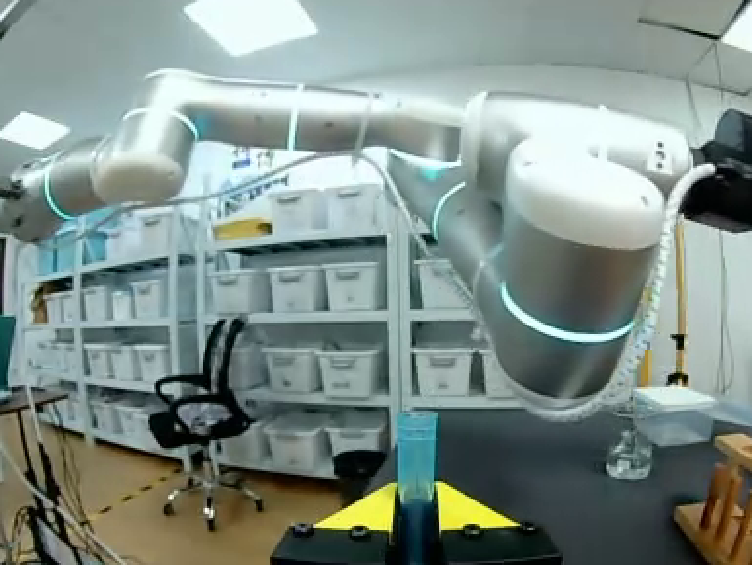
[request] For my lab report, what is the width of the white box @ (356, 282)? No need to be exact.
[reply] 29 cm
